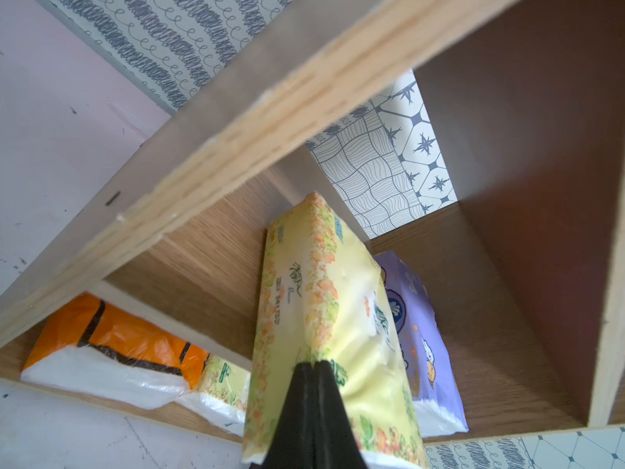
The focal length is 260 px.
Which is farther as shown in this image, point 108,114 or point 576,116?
point 108,114

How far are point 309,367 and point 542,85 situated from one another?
0.348 ft

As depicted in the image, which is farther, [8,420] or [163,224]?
[8,420]

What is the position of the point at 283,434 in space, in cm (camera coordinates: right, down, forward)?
(-0.7, 4.5, 6.4)

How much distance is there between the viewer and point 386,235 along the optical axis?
0.427m

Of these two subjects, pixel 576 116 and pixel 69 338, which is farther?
pixel 69 338

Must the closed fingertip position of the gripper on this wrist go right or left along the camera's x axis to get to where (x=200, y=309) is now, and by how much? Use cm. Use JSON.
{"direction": "left", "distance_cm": 5.0}

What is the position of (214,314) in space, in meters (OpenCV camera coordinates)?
(-0.046, 0.035, 0.124)

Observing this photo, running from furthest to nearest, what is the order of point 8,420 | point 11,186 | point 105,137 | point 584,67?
point 105,137
point 11,186
point 8,420
point 584,67

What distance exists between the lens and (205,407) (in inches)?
9.03

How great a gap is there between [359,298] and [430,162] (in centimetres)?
53.8

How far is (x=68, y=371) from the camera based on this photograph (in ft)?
0.519

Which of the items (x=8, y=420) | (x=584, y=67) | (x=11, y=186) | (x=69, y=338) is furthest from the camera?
(x=11, y=186)

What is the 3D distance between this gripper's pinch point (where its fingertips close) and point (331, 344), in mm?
15

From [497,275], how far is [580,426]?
0.437 ft

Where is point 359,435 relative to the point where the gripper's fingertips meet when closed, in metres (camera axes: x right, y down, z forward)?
(0.018, 0.022, 0.004)

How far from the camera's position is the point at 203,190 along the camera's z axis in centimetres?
6.2

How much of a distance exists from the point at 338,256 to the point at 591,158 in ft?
0.337

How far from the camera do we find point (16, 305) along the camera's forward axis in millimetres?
99

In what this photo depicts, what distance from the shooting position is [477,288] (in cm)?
30.4

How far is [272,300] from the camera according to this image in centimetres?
13.6

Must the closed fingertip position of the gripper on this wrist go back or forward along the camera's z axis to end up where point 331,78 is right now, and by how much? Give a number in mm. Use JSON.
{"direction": "back", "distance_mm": 51}

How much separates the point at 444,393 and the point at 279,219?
0.591 feet

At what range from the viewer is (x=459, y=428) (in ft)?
0.724

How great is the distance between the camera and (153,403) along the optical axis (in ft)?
0.673

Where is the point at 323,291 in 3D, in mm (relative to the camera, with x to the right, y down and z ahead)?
(5, 24, 122)

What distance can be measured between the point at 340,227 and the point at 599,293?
0.114 metres
